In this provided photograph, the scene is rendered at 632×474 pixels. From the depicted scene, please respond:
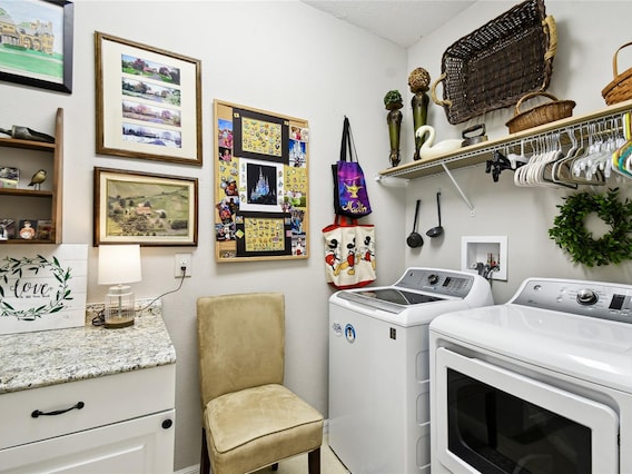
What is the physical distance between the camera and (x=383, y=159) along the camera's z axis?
2.32 metres

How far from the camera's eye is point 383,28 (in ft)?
7.28

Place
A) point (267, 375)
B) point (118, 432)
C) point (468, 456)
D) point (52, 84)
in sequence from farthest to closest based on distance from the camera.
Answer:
point (267, 375), point (52, 84), point (468, 456), point (118, 432)

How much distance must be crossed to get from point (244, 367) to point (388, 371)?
75cm

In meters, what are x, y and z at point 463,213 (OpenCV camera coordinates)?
(0.93, -0.15, 2.00)

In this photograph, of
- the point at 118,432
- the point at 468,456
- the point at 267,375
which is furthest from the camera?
the point at 267,375

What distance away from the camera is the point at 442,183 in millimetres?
2130

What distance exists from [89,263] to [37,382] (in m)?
0.72

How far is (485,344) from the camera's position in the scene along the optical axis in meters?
1.06

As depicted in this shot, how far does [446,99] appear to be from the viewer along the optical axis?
6.64 feet

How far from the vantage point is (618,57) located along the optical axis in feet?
4.45

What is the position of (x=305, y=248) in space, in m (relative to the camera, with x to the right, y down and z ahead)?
(-0.06, 0.07, 1.98)

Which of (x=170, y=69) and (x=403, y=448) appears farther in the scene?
(x=170, y=69)

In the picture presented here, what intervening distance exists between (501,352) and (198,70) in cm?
185

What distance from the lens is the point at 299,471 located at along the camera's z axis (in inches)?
67.9

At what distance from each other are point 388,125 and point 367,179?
1.35 ft

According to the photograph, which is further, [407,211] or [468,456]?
[407,211]

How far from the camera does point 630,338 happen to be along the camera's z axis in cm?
93

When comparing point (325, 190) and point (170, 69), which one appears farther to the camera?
point (325, 190)

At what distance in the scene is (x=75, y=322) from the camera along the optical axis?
132 cm

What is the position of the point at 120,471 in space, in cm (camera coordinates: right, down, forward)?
(-58, 70, 97)

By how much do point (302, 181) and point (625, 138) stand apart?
1.46 meters

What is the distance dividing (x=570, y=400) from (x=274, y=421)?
1.06m
